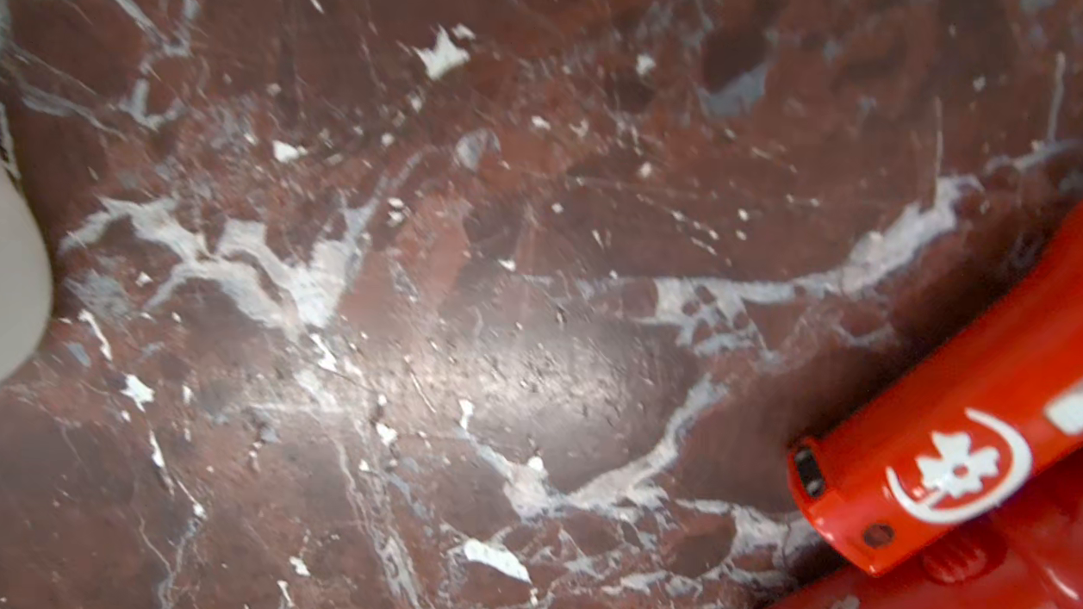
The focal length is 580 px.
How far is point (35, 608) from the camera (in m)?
0.23
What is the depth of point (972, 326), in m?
0.16
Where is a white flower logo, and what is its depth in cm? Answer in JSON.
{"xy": [950, 472], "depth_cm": 15.3}
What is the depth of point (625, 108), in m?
0.15
